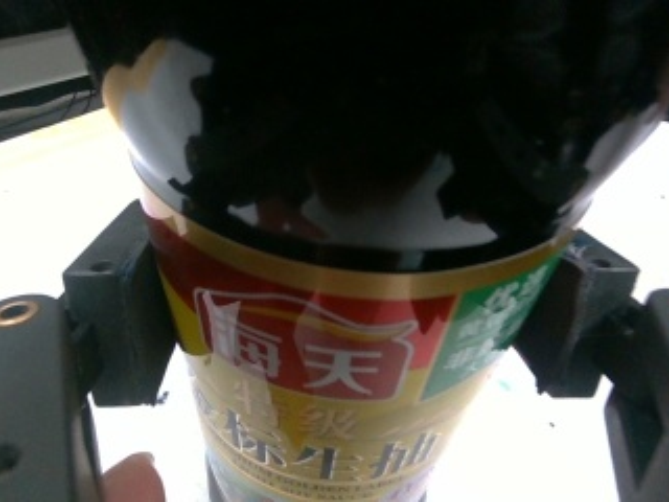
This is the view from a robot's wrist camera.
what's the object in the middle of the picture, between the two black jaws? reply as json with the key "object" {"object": "bottle of soy sauce"}
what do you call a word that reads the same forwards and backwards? it's called a palindrome, like "level".
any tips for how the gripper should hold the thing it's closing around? grip firmly around the sides, keep it upright
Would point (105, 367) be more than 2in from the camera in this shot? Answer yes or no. Yes
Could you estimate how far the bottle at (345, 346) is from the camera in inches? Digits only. 2.5
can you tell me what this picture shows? a close-up of a dark bottle with a red, yellow and green chinese label sitting between two black gripper jaws over a bright white surface, with a fingertip showing at the bottom left.
